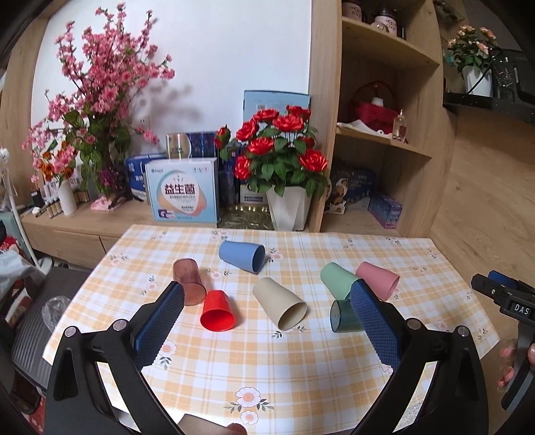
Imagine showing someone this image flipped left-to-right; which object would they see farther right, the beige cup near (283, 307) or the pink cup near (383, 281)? the beige cup
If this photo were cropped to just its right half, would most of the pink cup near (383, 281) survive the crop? yes
